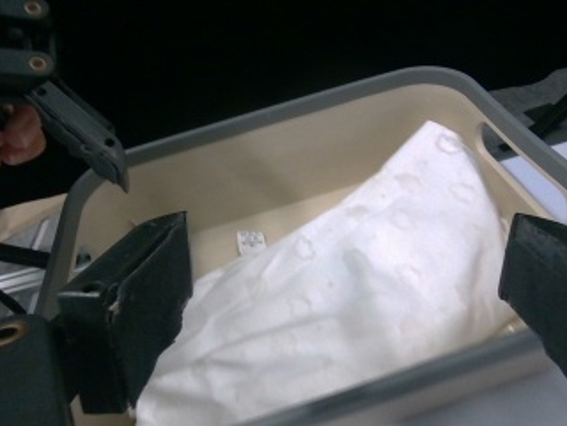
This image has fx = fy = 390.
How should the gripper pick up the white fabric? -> Pinch a raised fold and lift gently
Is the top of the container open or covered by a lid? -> Open, with no lid
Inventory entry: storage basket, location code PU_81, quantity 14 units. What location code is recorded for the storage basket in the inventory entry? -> The recorded location code is PU_81.
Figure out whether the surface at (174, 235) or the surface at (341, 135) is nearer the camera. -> The surface at (174, 235).
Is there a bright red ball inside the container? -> No, there is no bright red ball inside the container.
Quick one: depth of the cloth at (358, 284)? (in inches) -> 9 inches.
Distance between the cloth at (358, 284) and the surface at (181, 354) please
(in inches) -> 4 inches.
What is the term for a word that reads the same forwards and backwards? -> A palindrome
